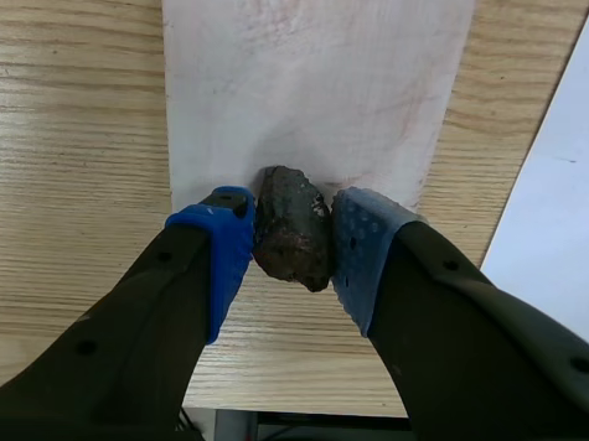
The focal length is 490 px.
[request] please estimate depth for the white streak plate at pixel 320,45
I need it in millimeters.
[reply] Looks like 100 millimeters.
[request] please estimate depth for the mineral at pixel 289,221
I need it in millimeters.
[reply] Looks like 123 millimeters.
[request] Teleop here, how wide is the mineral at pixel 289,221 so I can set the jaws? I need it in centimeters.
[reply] That'd be about 2.0 centimeters.
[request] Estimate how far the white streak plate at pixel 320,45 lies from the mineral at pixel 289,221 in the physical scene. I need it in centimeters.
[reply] Close to 4.4 centimeters.
